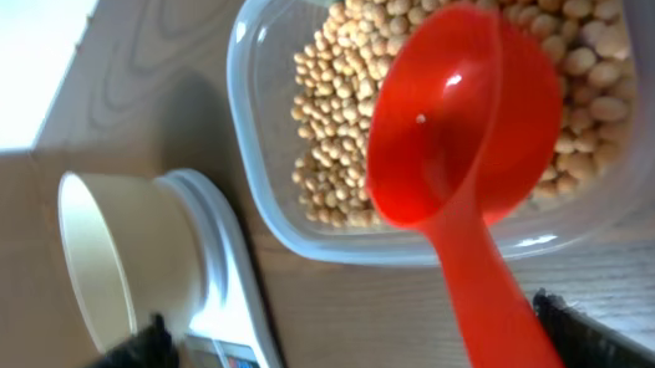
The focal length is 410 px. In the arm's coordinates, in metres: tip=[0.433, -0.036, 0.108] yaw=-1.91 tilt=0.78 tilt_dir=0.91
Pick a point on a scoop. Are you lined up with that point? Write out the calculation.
Scoop: pixel (447, 78)
Spot straight below the gripper: (525, 241)
Gap right in the picture: about -0.008 m
Gap up in the picture: about 0.066 m
Picture right, in the arm's axes = (cos(yaw), sin(yaw)) = (cos(-1.91), sin(-1.91)) = (-0.333, -0.943)
Picture up, in the arm's axes = (-sin(yaw), cos(yaw)) = (0.943, -0.333)
Move = gap right * picture right + gap up * picture up = -0.008 * (-0.333, -0.943) + 0.066 * (0.943, -0.333) = (0.065, -0.014) m
New position = tip + move = (0.433, -0.036) + (0.065, -0.014) = (0.498, -0.050) m
Length of the move = sqrt(0.065^2 + (-0.014)^2) = 0.066 m
Lined up (within 0.02 m)? 0.066 >= 0.02, so no
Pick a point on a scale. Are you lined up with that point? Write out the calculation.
Scale: pixel (228, 343)
Spot straight below the gripper: (525, 241)
Gap right in the picture: about -0.239 m
Gap up in the picture: about -0.146 m
Picture right, in the arm's axes = (cos(yaw), sin(yaw)) = (cos(-1.91), sin(-1.91)) = (-0.333, -0.943)
Picture up, in the arm's axes = (-sin(yaw), cos(yaw)) = (0.943, -0.333)
Move = gap right * picture right + gap up * picture up = -0.239 * (-0.333, -0.943) + (-0.146) * (0.943, -0.333) = (-0.058, 0.274) m
New position = tip + move = (0.433, -0.036) + (-0.058, 0.274) = (0.375, 0.238) m
Length of the move = sqrt((-0.058)^2 + 0.274^2) = 0.280 m
Lined up (within 0.02 m)? 0.280 >= 0.02, so no
